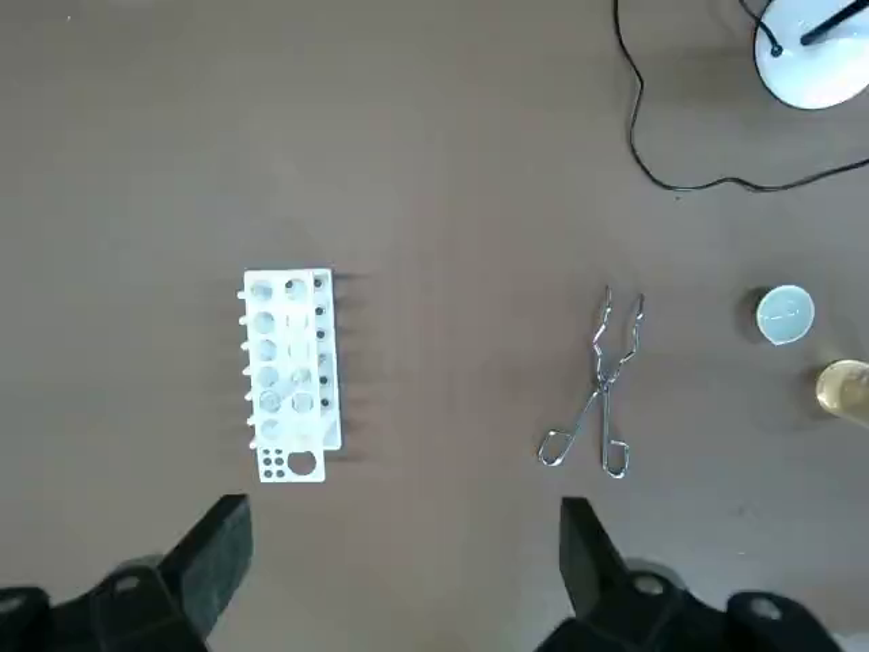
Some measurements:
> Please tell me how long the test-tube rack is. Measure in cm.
Approximately 21.9 cm.
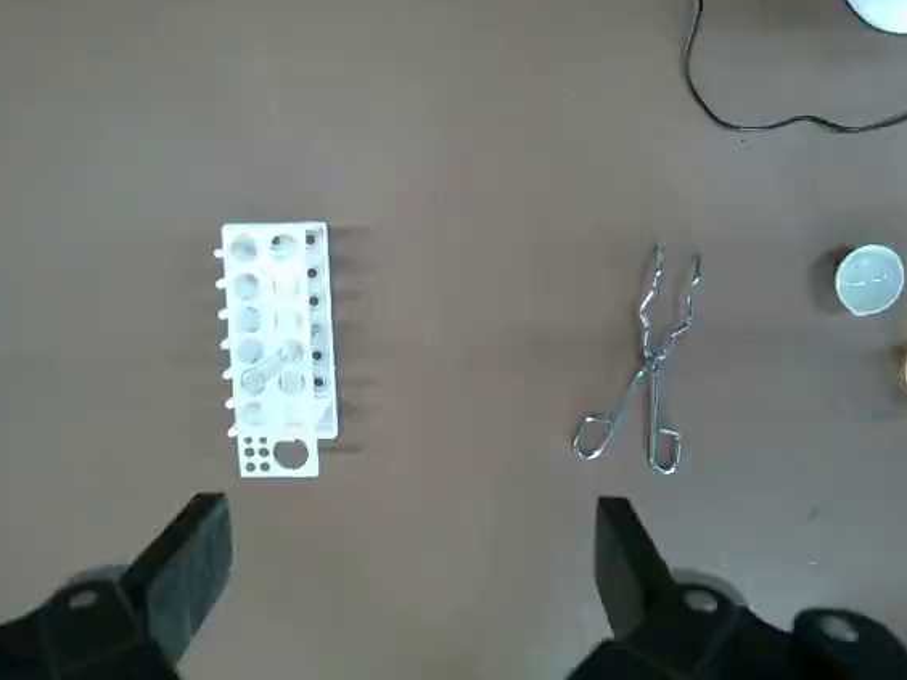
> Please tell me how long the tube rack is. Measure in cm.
Approximately 22.0 cm.
